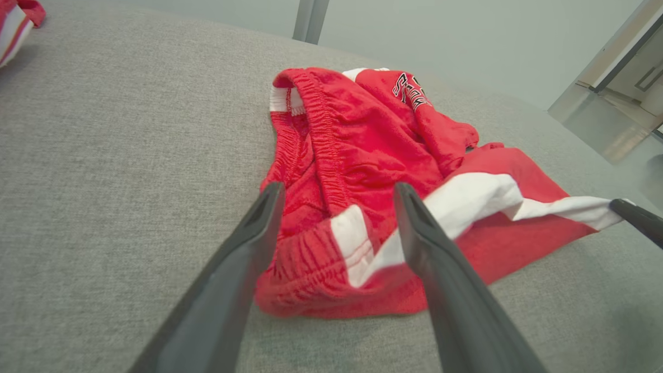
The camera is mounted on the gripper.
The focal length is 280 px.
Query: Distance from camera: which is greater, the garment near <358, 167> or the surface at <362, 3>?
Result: the surface at <362, 3>
